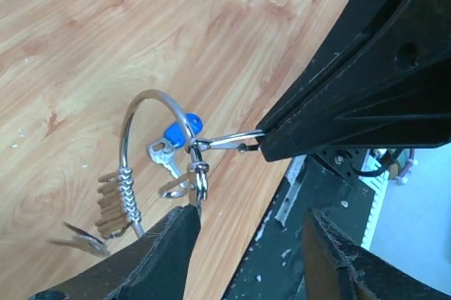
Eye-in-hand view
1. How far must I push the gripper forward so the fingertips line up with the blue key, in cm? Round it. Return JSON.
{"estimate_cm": 20}
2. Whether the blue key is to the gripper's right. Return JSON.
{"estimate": false}
